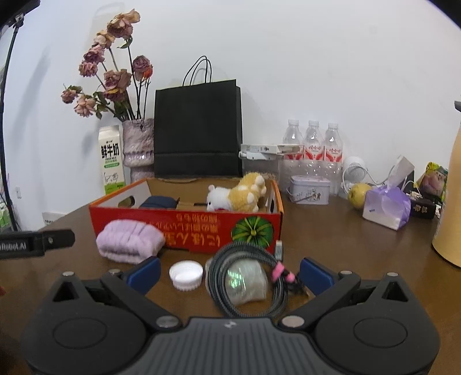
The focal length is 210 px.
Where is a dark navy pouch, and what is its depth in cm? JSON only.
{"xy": [158, 202], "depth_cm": 41.8}
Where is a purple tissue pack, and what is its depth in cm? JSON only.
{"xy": [386, 209], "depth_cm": 38.0}
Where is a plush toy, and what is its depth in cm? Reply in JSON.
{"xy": [238, 195], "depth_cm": 42.4}
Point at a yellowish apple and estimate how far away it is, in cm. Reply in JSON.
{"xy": [359, 195], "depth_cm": 46.3}
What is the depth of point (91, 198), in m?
0.83
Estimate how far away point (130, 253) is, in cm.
26.9
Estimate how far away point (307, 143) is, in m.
0.58
